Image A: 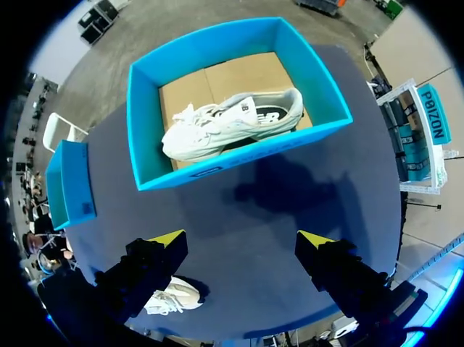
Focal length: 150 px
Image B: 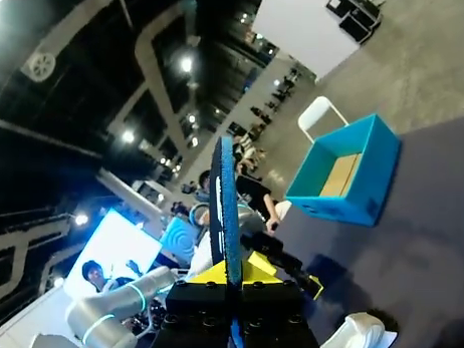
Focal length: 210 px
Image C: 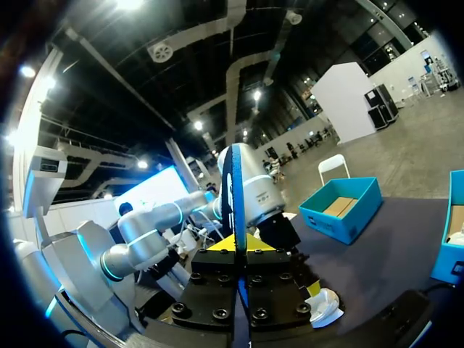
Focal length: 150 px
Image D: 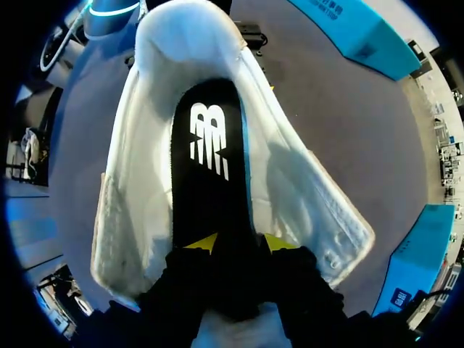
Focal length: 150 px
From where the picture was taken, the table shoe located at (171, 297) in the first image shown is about 276 mm away.
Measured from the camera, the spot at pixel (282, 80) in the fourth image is 155 mm away.
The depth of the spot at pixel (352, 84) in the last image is 171 mm.
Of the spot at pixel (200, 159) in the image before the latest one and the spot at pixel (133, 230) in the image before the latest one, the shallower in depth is the spot at pixel (133, 230) in the image before the latest one.
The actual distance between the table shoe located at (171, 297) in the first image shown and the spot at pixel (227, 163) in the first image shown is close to 372 mm.
